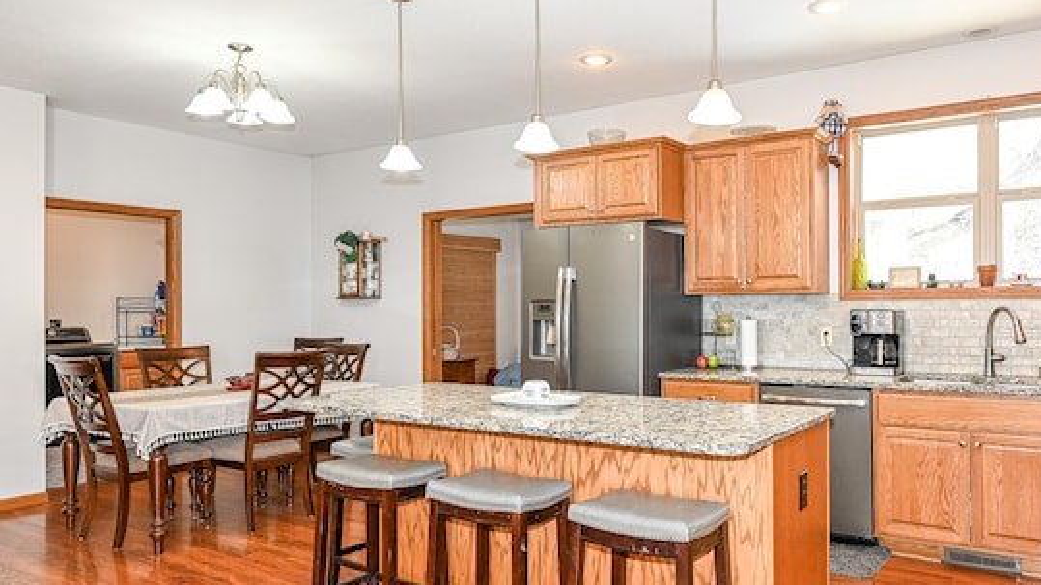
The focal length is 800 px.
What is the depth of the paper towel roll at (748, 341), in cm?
471.1
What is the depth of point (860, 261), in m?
4.46
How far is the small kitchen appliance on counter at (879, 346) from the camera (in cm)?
424.2
